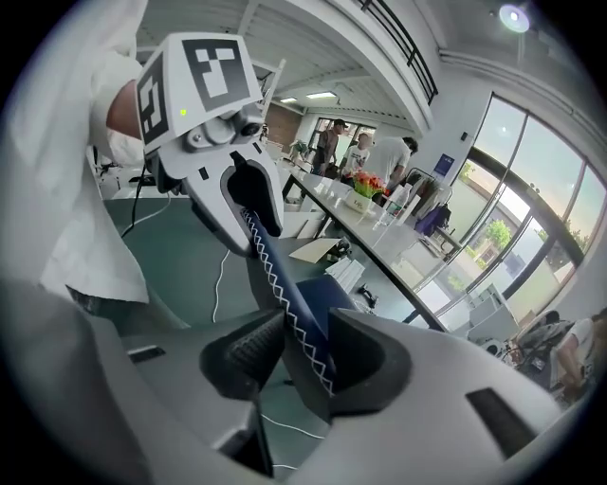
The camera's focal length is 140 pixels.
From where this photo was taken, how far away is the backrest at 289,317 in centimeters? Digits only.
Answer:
10.2
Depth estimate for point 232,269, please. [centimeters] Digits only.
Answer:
100.8
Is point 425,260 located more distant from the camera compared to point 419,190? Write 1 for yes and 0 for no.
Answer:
0
